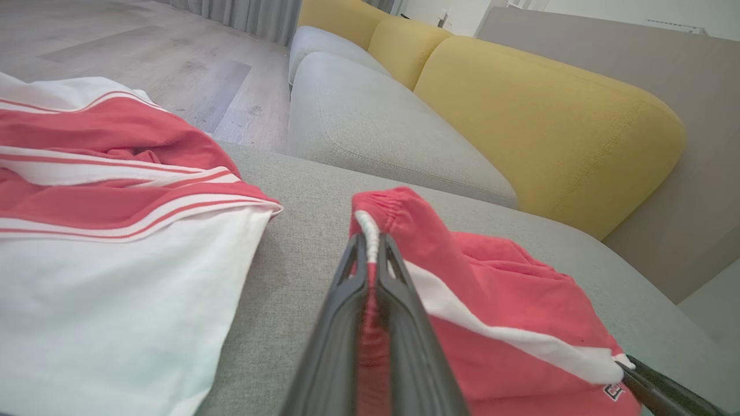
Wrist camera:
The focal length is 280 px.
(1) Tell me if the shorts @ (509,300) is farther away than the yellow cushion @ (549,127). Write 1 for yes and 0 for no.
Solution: 0
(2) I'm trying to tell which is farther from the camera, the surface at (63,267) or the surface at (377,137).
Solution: the surface at (377,137)
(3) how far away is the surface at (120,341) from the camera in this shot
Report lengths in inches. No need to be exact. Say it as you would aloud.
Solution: five inches
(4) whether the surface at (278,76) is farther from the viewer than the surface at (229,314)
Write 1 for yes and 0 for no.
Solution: 1
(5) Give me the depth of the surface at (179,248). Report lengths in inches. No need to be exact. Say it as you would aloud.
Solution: six inches
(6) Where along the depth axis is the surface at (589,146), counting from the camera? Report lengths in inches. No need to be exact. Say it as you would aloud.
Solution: twenty-six inches
